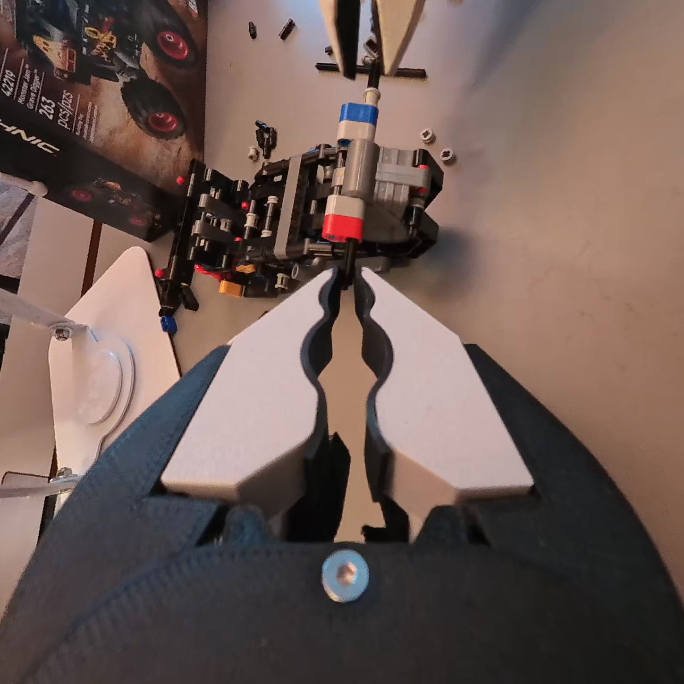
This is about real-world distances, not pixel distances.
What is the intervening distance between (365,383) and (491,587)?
0.17 meters

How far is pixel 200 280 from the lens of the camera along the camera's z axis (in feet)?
1.00

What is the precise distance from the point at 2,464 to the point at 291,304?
48.3 centimetres

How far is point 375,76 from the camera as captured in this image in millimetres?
144

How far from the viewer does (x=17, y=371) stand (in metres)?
0.44

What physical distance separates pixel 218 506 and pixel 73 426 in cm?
36.4

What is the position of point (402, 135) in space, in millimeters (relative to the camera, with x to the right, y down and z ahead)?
(38, -130, 225)

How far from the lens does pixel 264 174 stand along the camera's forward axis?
0.20m

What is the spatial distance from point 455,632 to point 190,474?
0.151 ft

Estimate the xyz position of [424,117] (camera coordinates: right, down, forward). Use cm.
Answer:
(5.0, -13.8, 21.9)

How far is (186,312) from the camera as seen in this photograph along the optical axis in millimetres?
306

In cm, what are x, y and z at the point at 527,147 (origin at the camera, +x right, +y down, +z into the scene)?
(9.6, -10.1, 18.6)

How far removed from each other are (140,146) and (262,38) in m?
0.15

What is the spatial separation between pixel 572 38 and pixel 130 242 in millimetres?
377

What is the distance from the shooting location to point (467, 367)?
3.46 inches

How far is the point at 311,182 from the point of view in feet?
0.61

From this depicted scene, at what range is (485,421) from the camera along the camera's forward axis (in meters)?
0.08

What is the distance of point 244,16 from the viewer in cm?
33.0
